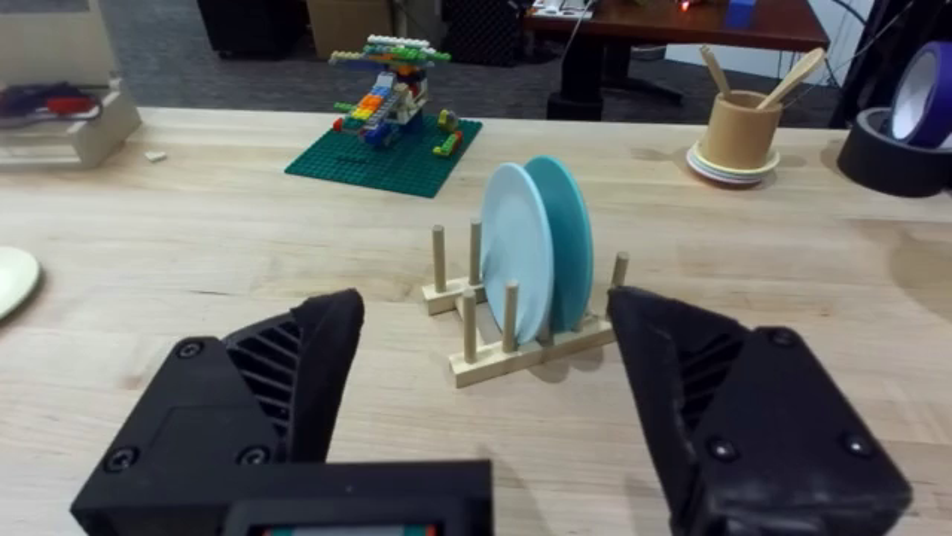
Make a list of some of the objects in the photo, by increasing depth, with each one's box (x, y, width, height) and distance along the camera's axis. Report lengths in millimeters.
- light blue plate: [525, 156, 69, 178]; 313 mm
- light blue plate: [480, 164, 73, 180]; 341 mm
- white plate: [0, 247, 40, 72]; 426 mm
- wooden spoon: [756, 48, 70, 62]; 477 mm
- wooden spoon: [701, 45, 29, 52]; 481 mm
- tan cup: [699, 91, 83, 79]; 497 mm
- black tape roll: [837, 107, 115, 91]; 508 mm
- small stacked saucer: [687, 143, 92, 43]; 517 mm
- colorful lego model: [329, 36, 122, 111]; 526 mm
- green lego baseplate: [286, 115, 196, 83]; 551 mm

